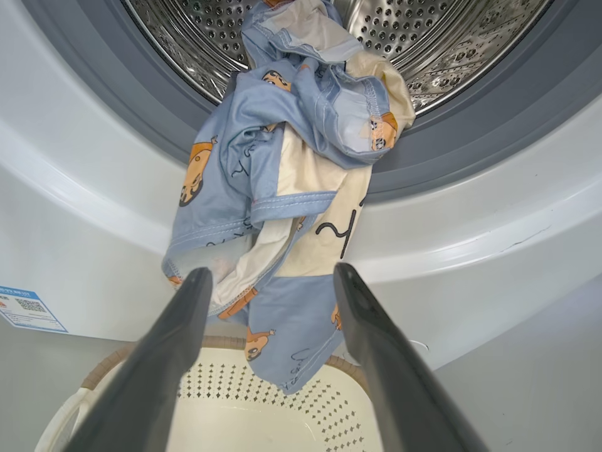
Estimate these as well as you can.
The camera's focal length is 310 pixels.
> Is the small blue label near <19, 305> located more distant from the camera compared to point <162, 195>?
Yes
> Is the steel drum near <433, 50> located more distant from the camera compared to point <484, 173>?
Yes
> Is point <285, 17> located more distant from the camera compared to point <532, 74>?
Yes
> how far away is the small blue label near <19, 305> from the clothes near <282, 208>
0.339 meters
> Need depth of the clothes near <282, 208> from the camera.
0.168 meters
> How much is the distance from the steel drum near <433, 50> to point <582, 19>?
0.335 meters
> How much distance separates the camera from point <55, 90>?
0.155 meters
